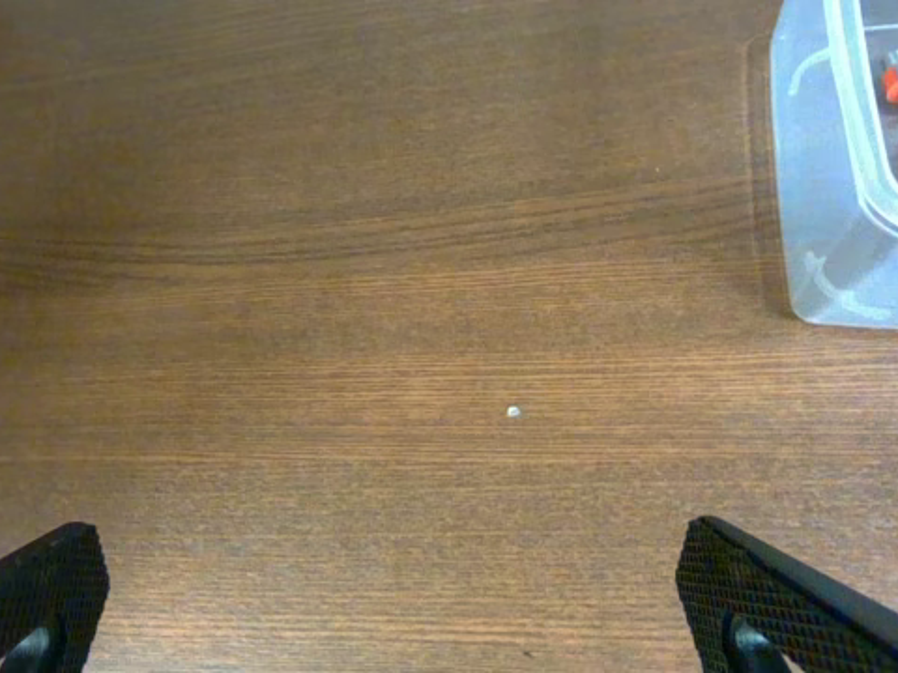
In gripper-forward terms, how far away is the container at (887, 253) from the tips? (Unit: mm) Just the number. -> 108
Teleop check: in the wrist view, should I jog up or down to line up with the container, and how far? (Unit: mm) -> 14 up
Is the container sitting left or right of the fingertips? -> right
